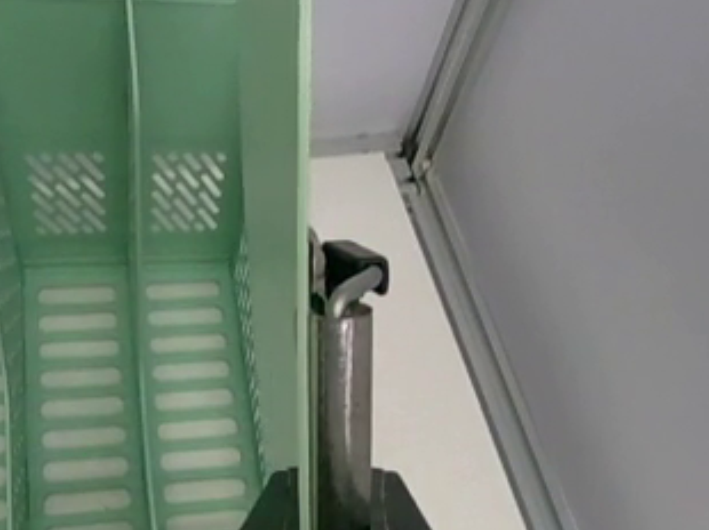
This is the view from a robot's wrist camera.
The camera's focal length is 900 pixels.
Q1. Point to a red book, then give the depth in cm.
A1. This photo doesn't show any red book.

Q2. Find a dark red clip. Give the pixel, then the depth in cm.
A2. I can't find the dark red clip in this picture.

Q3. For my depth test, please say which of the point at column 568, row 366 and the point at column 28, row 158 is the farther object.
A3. The point at column 568, row 366

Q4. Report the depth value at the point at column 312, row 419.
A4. 12.7 centimetres

